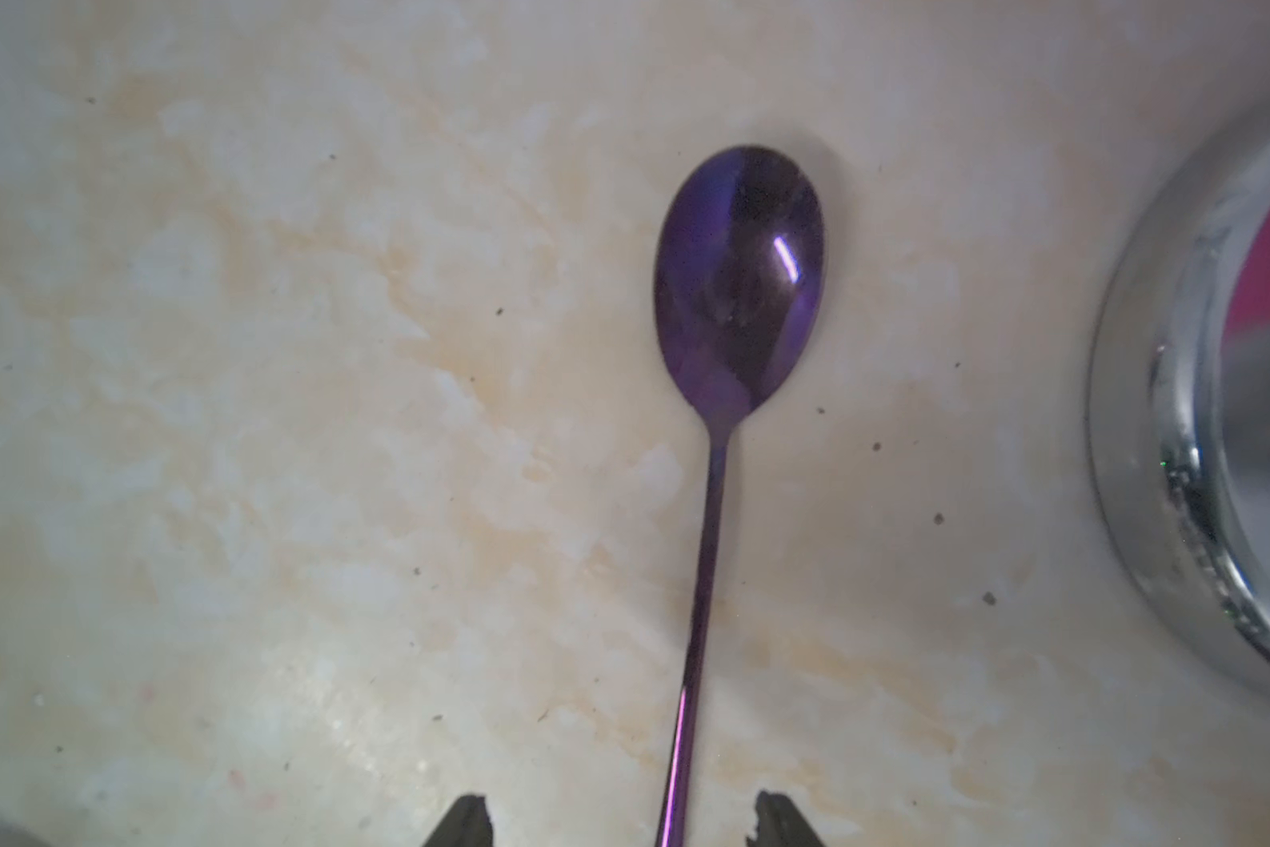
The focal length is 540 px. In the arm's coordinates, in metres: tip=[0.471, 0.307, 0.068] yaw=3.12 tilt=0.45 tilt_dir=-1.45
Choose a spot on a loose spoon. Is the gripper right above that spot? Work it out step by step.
Loose spoon: at (741, 270)
Going straight down, the gripper lands at: (663, 686)
Error right in the image ≈ 0.018 m
Error up in the image ≈ 0.097 m
Image right, in the arm's axes = (cos(yaw), sin(yaw)) = (cos(3.12), sin(3.12)) = (-1.000, 0.022)
Image up, in the arm's axes = (-sin(yaw), cos(yaw)) = (-0.022, -1.000)
Move = error right × image right + error up × image up = 0.018 × (-1.000, 0.022) + 0.097 × (-0.022, -1.000) = (-0.020, -0.097) m
Goal = tip + move = (0.471, 0.307) + (-0.020, -0.097) = (0.451, 0.210) m
Length of the move = √((-0.020)² + (-0.097)²) = 0.099 m
Lined up (within 0.02 m)? 0.099 ≥ 0.02, so no
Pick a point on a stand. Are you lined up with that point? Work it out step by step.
Stand: at (1201, 487)
Going straight down, the gripper lands at: (663, 686)
Error right in the image ≈ 0.112 m
Error up in the image ≈ 0.050 m
Image right, in the arm's axes = (cos(yaw), sin(yaw)) = (cos(3.12), sin(3.12)) = (-1.000, 0.022)
Image up, in the arm's axes = (-sin(yaw), cos(yaw)) = (-0.022, -1.000)
Move = error right × image right + error up × image up = 0.112 × (-1.000, 0.022) + 0.050 × (-0.022, -1.000) = (-0.113, -0.048) m
Goal = tip + move = (0.471, 0.307) + (-0.113, -0.048) = (0.358, 0.259) m
Length of the move = √((-0.113)² + (-0.048)²) = 0.123 m
Lined up (within 0.02 m)? 0.123 ≥ 0.02, so no
